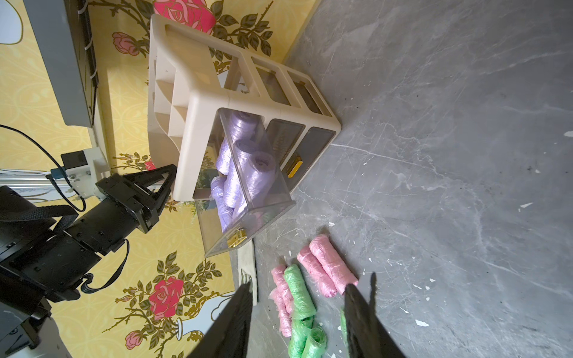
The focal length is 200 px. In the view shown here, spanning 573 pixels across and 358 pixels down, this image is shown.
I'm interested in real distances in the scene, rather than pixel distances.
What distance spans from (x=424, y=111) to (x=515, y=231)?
0.159 metres

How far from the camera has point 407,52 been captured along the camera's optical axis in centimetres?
28.9

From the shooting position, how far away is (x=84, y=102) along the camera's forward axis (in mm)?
342

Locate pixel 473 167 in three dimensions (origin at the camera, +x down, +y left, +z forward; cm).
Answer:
(-1.4, -20.9, 23.3)

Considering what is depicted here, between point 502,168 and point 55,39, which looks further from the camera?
point 55,39

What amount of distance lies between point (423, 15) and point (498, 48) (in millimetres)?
105

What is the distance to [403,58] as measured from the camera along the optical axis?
0.294 meters

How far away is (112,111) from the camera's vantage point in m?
0.553

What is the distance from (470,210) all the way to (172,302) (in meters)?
0.922

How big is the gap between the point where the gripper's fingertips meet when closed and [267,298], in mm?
584

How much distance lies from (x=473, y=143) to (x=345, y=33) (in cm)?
28.1

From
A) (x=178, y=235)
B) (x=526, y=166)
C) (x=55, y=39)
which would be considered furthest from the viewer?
(x=178, y=235)

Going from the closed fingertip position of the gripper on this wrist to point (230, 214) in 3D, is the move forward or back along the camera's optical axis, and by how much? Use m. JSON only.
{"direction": "forward", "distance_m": 0.208}

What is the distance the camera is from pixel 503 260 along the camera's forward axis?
0.700ft

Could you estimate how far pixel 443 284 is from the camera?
256 millimetres

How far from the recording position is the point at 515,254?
0.206m

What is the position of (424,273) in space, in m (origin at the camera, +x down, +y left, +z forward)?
(0.117, -0.178, 0.272)

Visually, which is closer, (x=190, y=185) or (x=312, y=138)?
(x=190, y=185)

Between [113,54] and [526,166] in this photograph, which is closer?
[526,166]

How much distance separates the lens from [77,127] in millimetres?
559

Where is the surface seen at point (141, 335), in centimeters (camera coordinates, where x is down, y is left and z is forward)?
(48.4, 50.5, 67.2)

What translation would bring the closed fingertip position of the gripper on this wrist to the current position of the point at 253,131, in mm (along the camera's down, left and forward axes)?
(-111, 52, 169)

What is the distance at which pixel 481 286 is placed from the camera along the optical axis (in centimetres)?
22.7

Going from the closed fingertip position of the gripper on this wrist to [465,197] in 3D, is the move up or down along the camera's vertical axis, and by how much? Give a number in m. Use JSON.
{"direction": "up", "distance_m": 0.031}

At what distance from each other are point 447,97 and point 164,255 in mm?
961

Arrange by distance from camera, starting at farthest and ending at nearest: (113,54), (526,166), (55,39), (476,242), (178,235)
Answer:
(178,235) > (113,54) > (55,39) > (476,242) > (526,166)

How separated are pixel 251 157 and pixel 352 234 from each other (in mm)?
231
